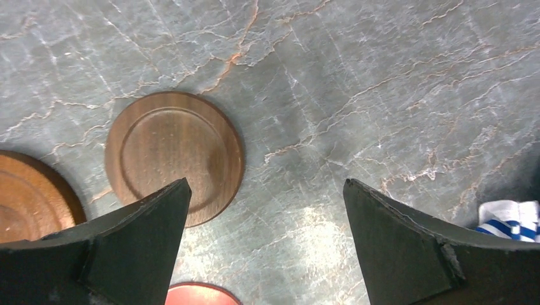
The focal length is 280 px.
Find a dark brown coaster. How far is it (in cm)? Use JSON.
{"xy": [173, 140], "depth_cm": 17.6}
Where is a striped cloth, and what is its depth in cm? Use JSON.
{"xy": [509, 217], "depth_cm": 16.8}
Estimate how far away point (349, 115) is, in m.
0.18
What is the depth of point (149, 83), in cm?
17.5
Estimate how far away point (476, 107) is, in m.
0.17
